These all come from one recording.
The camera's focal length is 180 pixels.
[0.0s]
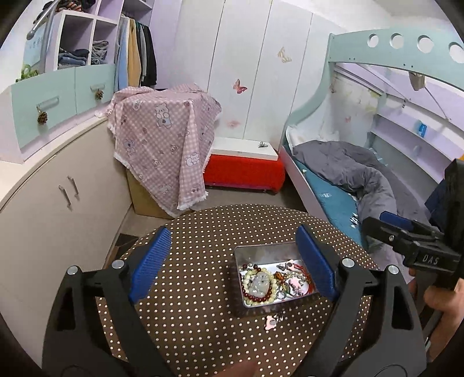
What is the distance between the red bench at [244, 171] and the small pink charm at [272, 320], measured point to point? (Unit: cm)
approximately 128.1 centimeters
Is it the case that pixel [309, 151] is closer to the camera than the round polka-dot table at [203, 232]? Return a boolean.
false
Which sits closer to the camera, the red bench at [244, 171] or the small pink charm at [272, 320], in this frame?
the small pink charm
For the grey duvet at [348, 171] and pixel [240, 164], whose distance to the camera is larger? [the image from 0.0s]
pixel [240, 164]
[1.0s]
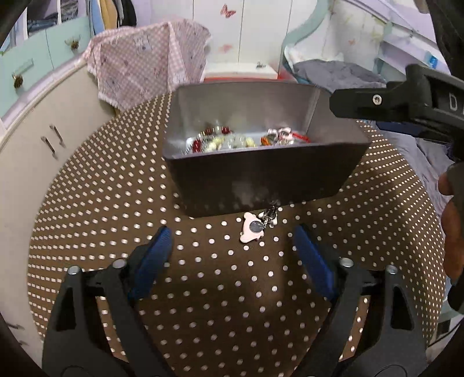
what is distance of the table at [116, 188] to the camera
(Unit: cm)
approximately 14.4 centimeters
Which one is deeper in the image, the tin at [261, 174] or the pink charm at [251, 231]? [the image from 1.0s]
the pink charm
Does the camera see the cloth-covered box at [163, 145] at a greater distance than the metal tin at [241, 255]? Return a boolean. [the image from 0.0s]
true
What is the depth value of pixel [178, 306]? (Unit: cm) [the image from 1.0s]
approximately 9.1 centimeters
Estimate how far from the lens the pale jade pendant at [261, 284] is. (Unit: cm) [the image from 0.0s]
approximately 24.5 centimeters
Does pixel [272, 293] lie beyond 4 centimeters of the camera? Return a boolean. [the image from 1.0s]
true
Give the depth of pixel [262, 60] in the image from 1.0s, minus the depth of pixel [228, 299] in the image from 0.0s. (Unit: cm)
108.4 centimeters
